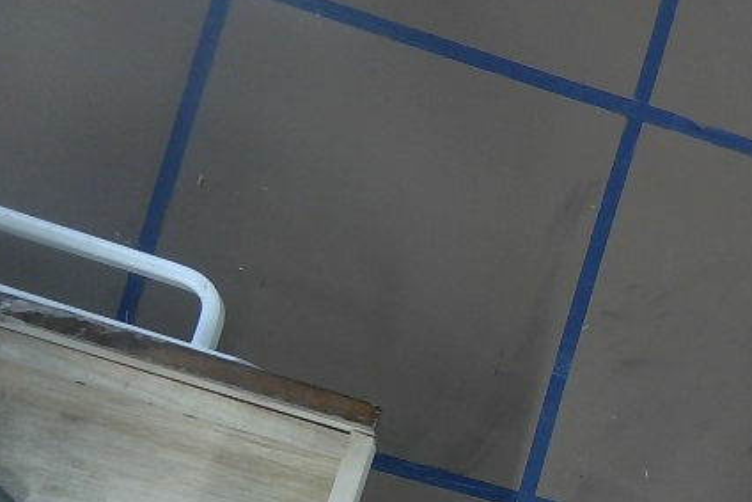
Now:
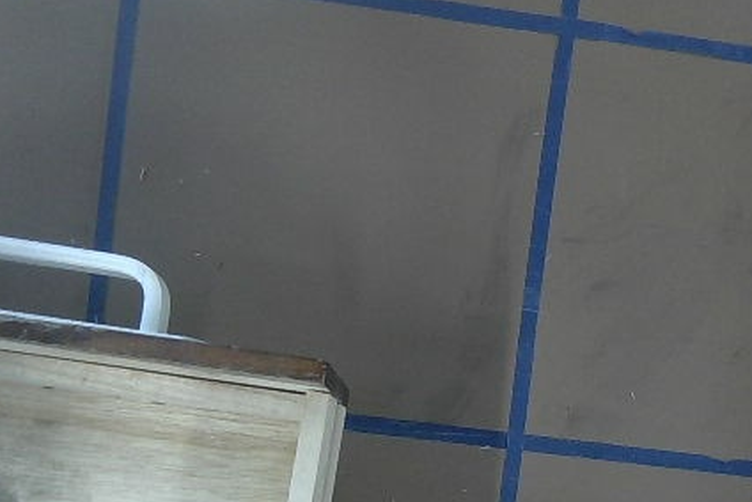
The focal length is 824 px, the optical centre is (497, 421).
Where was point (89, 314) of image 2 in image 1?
[121, 310]
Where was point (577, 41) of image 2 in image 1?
[645, 126]
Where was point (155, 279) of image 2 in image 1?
[215, 295]
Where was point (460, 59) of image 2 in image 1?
[530, 122]
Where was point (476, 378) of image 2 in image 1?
[496, 433]
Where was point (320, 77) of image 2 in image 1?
[391, 116]
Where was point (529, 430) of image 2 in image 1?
[540, 492]
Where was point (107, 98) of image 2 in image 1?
[177, 100]
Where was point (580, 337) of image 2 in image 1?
[604, 410]
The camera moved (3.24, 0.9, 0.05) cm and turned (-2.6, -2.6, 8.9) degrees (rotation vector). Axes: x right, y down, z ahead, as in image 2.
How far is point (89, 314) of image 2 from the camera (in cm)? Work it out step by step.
Match in image 1: (121, 310)
Lens distortion: small
Without the rotation = (121, 310) rotated by (2.6, 2.6, -8.9) degrees = (148, 330)
Disparity in x = 148 - 89 = 59 px
Pixels from centre = 148 - 497 = -349 px
Depth = (focal length · move right - pixels from centre · move ahead) / disparity = (824 · 3.24 - (-349) · 0.05) / 59 = (2669.76 - (-17.45)) / 59 = 2687.21 / 59 = 45.5 cm
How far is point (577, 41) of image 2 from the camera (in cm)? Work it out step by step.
Match in image 1: (645, 126)
Lens distortion: small
Without the rotation = (645, 126) rotated by (2.6, 2.6, -8.9) degrees = (635, 58)
Disparity in x = 635 - 577 = 58 px
Pixels from centre = 635 - 497 = 138 px
Depth = (focal length · move right - pixels from centre · move ahead) / disparity = (824 · 3.24 - 138 · 0.05) / 58 = (2669.76 - 6.9) / 58 = 2662.86 / 58 = 45.9 cm
